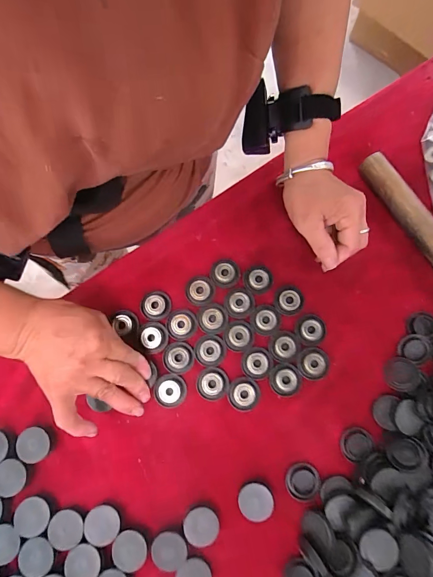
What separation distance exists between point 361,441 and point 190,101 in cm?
33.8

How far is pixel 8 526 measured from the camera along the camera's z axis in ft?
1.026

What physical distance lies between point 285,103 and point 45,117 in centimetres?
23.9

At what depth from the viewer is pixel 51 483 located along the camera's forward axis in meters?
0.322

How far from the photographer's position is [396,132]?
1.347 feet

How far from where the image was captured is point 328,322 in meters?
0.360

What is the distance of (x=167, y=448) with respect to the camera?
1.099ft

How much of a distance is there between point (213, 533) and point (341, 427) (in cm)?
15.9

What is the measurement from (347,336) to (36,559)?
36.5 centimetres

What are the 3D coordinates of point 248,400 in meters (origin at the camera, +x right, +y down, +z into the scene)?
(0.032, 0.113, 0.339)

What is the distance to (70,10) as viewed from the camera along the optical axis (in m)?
0.156

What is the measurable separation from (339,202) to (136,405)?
27.7 centimetres

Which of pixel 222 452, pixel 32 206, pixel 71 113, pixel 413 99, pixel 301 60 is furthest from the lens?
pixel 413 99

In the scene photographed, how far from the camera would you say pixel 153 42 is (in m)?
0.175

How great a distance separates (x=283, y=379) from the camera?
34.9cm

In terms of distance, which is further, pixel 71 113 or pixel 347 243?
pixel 347 243

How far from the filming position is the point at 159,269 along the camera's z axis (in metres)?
0.378

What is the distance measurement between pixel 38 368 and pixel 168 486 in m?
0.168

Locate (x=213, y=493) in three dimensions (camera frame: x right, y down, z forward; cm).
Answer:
(-0.2, 19.8, 32.4)

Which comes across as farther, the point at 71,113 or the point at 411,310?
the point at 411,310

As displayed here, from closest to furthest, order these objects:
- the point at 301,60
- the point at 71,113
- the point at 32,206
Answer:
1. the point at 71,113
2. the point at 32,206
3. the point at 301,60

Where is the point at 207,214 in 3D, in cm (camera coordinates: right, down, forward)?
(-1.0, -8.5, 38.7)

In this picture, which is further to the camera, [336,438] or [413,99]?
[413,99]
